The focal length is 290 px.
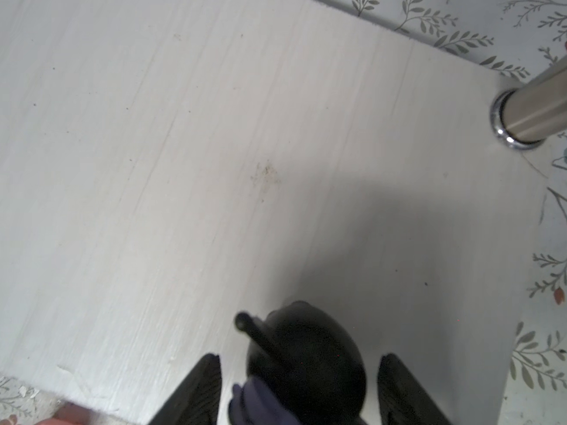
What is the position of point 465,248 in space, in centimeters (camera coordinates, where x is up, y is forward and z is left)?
(-1.6, 13.2, -8.4)

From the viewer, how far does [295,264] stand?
0.131 metres

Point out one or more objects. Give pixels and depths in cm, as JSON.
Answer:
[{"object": "shelf", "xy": [124, 151], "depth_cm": 13.7}]

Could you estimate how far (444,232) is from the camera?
13.2 cm

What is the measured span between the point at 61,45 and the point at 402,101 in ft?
0.538

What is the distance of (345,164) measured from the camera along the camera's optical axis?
0.446ft

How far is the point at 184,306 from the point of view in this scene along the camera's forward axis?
13.0 centimetres

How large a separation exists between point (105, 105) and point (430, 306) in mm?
171

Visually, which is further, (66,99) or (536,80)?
(66,99)

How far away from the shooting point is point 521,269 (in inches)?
5.14

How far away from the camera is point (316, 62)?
5.56 inches

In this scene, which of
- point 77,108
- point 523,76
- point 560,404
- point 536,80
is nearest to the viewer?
point 536,80

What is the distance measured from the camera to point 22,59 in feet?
0.466

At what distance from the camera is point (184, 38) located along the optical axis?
0.469 ft

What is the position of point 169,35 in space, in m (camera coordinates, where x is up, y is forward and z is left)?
(0.080, 0.143, 0.054)

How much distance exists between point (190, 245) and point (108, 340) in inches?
1.91

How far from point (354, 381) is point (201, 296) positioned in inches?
2.91

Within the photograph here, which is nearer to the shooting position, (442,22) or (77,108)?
(77,108)
